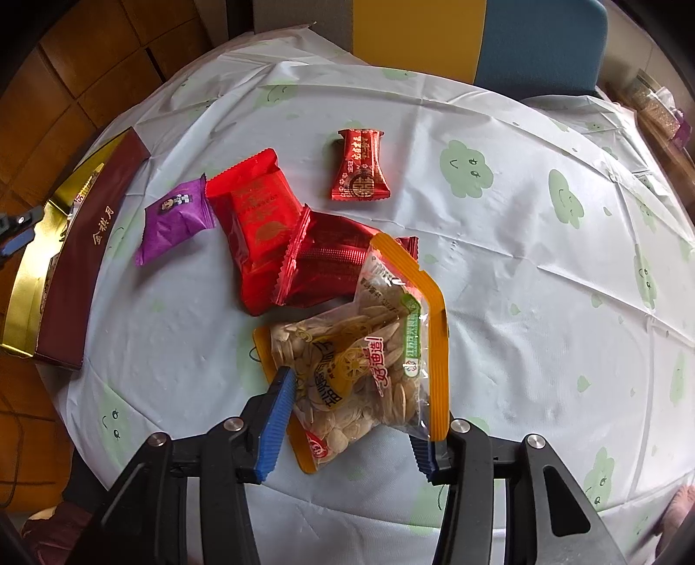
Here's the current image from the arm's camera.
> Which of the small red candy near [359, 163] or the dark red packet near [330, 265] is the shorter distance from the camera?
the dark red packet
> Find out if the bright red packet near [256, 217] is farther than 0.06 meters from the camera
yes
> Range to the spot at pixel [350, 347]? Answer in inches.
3.8 inches
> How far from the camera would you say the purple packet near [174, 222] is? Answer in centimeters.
14.2 centimeters
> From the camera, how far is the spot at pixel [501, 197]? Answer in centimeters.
16.2 centimeters
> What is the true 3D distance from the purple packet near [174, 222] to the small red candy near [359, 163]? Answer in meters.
0.129 meters
